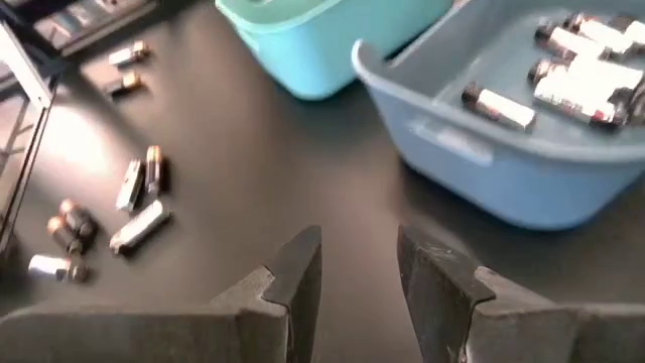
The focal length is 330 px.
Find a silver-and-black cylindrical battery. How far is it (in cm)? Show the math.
Pixel: (502, 110)
Edges: (462, 92), (533, 124)
Span in pixels = √((533 − 462)² + (124 − 92)²) = 78 px
Actual span ≈ 5.2 cm
Distance = focal length × actual span ÷ span in pixels = 330 × 5.2 ÷ 78 = 22.0 cm
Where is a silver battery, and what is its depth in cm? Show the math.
Pixel: (155, 213)
Edges: (113, 249), (163, 206)
Span in pixels = √((163 − 113)² + (249 − 206)²) = 66 px
Actual span ≈ 4.8 cm
Distance = focal length × actual span ÷ span in pixels = 330 × 4.8 ÷ 66 = 24.0 cm
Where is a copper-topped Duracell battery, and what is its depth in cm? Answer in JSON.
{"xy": [153, 155], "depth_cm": 29.9}
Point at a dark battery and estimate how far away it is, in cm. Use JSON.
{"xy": [119, 87], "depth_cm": 41.5}
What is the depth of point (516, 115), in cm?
21.4
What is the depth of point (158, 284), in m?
0.23
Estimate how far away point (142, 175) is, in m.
0.30
